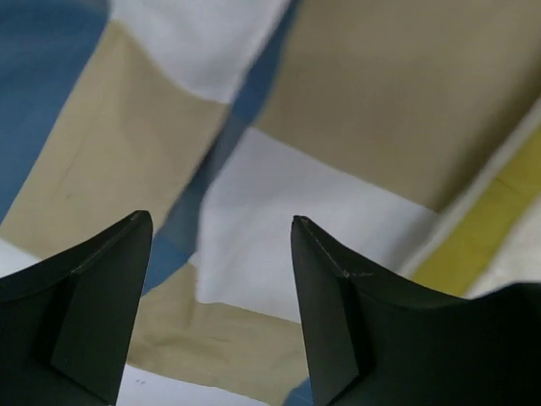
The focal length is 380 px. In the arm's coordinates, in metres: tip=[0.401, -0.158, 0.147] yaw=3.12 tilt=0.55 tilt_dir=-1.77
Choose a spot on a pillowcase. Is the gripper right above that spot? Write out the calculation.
Pillowcase: at (330, 89)
Where the gripper would land: (208, 146)
Error right in the image ≈ 0.081 m
Error up in the image ≈ 0.039 m
Image right, in the arm's axes = (cos(yaw), sin(yaw)) = (cos(3.12), sin(3.12)) = (-1.000, 0.022)
Image up, in the arm's axes = (-sin(yaw), cos(yaw)) = (-0.022, -1.000)
Move = error right × image right + error up × image up = 0.081 × (-1.000, 0.022) + 0.039 × (-0.022, -1.000) = (-0.082, -0.037) m
Target = tip + move = (0.401, -0.158) + (-0.082, -0.037) = (0.319, -0.195) m
Length of the move = √((-0.082)² + (-0.037)²) = 0.090 m
Lined up (within 0.02 m)? 0.090 ≥ 0.02, so no
